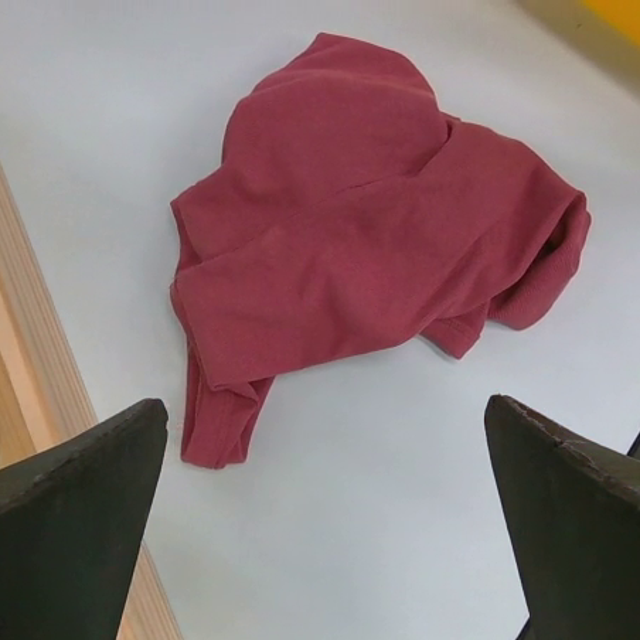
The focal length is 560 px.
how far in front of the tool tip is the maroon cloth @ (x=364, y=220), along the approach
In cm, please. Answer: 16.5 centimeters
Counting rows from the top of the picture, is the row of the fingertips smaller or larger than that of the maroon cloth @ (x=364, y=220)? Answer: larger
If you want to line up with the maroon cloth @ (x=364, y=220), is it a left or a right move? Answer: right
